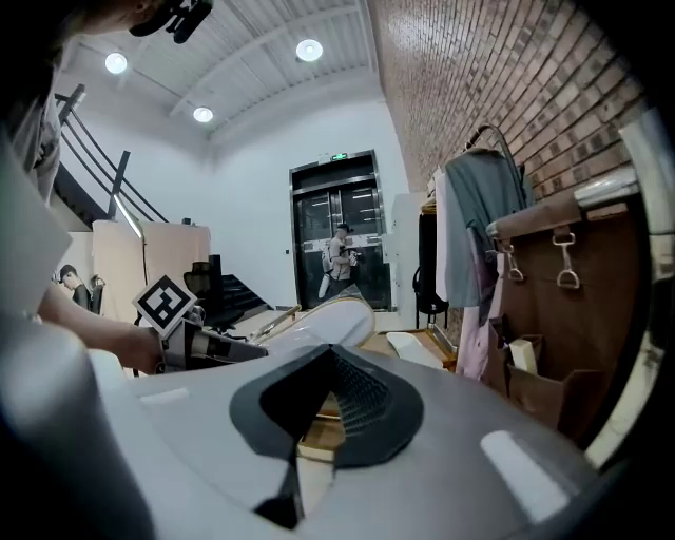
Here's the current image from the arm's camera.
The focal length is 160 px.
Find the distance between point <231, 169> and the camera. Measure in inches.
144.3 inches
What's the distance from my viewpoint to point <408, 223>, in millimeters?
1887 millimeters
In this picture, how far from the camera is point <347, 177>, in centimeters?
311.7 centimeters
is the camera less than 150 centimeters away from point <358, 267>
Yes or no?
no
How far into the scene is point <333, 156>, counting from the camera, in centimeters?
298.7 centimeters
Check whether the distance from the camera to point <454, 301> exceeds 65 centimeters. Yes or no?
no
